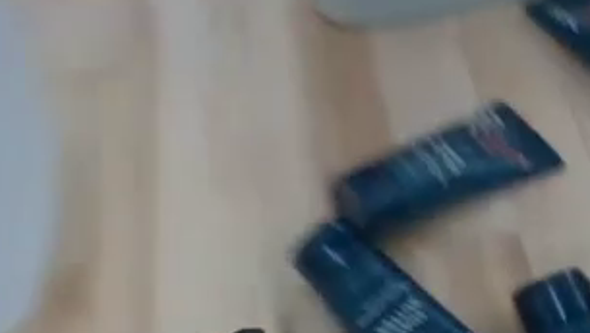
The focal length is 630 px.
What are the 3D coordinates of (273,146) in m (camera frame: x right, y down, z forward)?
(-0.009, -0.009, 0.300)

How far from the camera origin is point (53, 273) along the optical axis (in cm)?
27.2

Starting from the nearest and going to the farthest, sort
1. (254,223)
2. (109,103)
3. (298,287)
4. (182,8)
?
(298,287)
(254,223)
(109,103)
(182,8)

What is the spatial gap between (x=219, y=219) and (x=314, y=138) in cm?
5.9

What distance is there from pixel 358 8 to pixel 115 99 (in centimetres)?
12.9

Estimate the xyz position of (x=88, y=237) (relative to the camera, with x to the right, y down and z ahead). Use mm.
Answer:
(-87, 31, 281)

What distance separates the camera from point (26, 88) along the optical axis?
336mm

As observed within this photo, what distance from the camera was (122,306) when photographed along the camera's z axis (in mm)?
259

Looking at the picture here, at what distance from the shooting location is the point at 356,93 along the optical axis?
0.314 metres

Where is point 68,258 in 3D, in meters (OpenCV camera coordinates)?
(-0.094, 0.039, 0.276)

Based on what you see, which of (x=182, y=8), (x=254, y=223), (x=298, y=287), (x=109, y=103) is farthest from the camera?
(x=182, y=8)

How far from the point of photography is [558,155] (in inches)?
10.96

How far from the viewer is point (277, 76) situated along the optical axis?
326 mm

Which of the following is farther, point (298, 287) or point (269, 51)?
point (269, 51)

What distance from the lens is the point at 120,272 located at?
269 mm

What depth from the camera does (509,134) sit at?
281 millimetres

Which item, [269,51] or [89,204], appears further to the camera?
[269,51]

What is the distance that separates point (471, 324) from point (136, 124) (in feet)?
0.598

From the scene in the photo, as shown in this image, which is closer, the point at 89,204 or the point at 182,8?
the point at 89,204

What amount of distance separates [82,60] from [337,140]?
0.141 meters

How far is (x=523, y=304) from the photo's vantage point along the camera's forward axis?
0.219 m

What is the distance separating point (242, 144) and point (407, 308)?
120 mm

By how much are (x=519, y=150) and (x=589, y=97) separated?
0.057 meters
